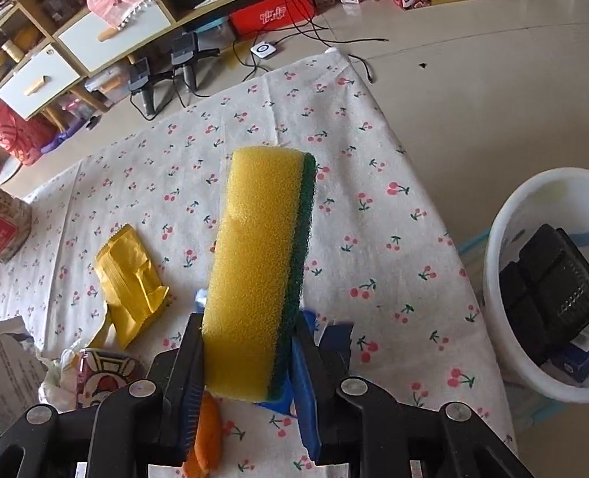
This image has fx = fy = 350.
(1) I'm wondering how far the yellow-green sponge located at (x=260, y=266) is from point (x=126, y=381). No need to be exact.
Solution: 20 cm
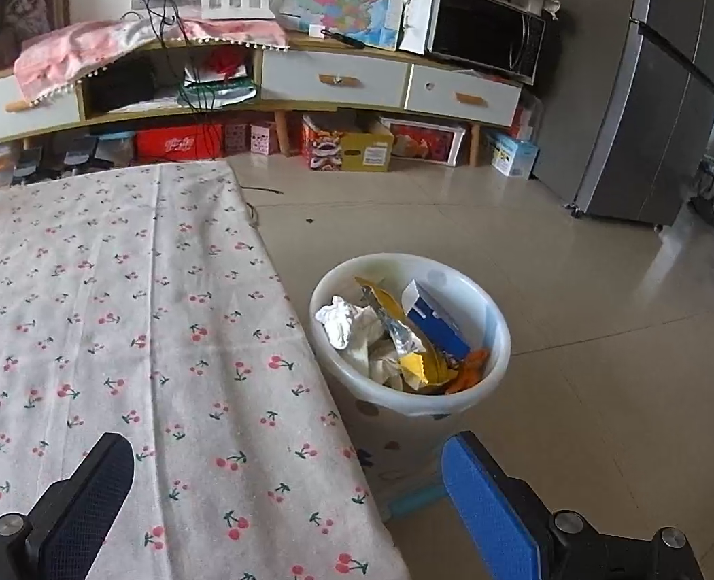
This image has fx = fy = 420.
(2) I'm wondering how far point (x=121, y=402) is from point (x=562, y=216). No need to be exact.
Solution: 158 cm
